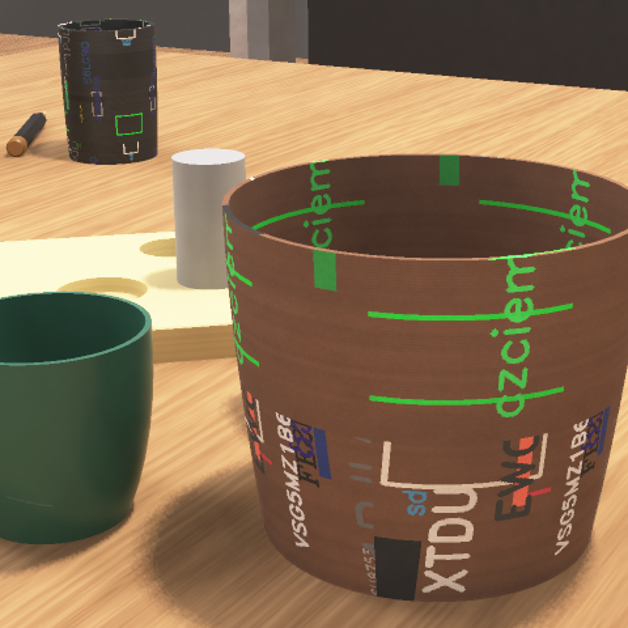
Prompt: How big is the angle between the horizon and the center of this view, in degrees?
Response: about 19 degrees

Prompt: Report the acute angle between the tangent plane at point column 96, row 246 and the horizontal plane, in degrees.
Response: about 0 degrees

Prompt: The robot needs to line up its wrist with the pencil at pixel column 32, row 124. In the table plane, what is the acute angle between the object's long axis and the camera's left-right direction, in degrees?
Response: about 88 degrees

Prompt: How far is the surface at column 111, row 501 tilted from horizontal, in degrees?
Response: about 74 degrees

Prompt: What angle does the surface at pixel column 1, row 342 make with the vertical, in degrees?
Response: about 2 degrees

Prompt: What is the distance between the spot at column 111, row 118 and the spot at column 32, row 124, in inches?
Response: about 3.0 inches

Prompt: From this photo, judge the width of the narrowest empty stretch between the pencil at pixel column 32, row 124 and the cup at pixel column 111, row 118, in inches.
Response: about 0.8 inches

